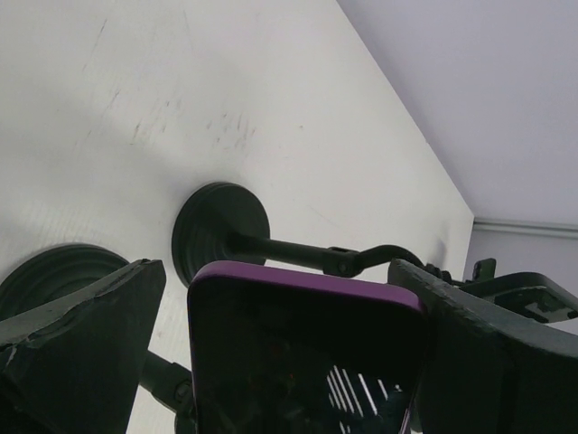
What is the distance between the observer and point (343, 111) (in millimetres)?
558

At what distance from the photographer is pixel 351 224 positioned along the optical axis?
58.7cm

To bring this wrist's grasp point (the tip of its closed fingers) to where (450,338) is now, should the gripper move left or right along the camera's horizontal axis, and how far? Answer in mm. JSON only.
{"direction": "right", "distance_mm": 45}

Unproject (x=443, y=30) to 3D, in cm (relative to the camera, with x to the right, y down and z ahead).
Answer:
(20.8, -25.1, 53.2)

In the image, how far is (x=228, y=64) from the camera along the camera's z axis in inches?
15.56

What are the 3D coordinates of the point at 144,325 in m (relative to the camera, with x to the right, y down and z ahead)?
(-0.049, 0.037, 0.132)

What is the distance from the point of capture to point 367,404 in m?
0.11

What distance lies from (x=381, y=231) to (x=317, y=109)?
0.813 ft

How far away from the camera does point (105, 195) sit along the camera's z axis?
302 mm

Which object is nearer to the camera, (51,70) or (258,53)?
(51,70)

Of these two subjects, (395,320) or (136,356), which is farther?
(136,356)

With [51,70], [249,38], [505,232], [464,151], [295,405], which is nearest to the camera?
[295,405]

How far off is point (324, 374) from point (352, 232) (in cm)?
48.8

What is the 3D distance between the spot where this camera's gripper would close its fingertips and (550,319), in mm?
168

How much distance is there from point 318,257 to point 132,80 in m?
0.21

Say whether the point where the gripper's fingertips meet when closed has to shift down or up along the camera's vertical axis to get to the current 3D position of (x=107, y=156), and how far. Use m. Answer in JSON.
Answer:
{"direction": "up", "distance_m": 0.067}

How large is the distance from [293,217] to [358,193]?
0.15 meters

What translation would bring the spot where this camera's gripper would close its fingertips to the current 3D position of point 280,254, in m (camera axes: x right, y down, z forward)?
(-0.001, 0.011, 0.181)

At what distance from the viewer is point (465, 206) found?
0.99 m

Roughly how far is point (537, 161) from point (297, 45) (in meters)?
0.55

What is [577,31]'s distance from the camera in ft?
1.61

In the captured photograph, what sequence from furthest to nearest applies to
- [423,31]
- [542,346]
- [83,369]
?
[423,31] > [83,369] > [542,346]

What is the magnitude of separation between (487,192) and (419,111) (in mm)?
332

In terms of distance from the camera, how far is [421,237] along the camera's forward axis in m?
0.79

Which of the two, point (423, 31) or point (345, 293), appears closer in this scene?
point (345, 293)

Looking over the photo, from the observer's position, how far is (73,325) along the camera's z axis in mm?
85

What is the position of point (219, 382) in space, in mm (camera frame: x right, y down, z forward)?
(-20, 49, 113)
